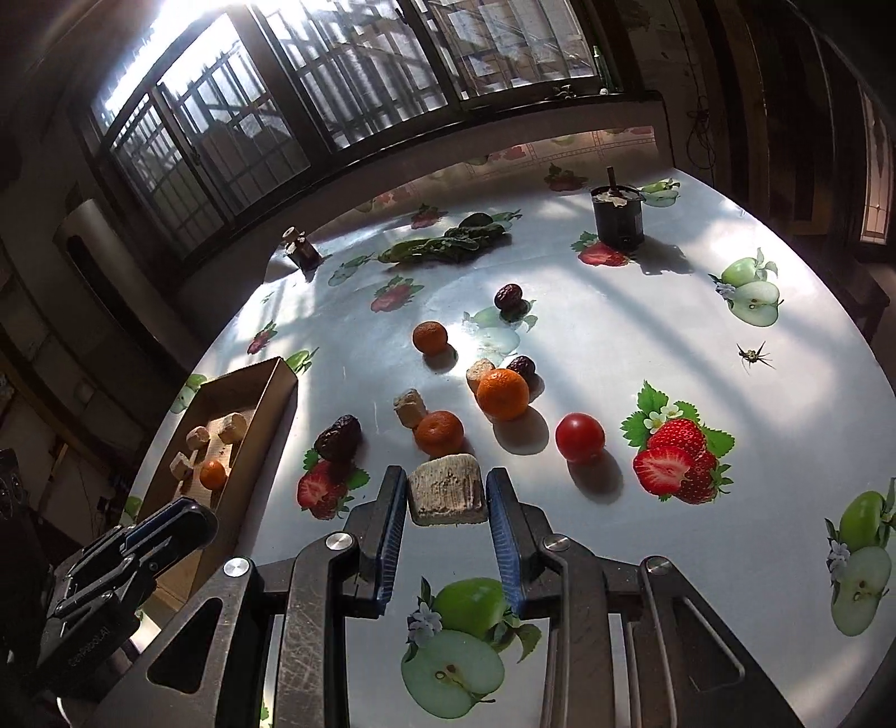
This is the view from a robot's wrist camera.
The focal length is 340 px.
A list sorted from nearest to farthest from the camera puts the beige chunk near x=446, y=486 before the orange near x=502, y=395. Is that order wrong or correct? correct
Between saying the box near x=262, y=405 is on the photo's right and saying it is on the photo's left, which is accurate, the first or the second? the second
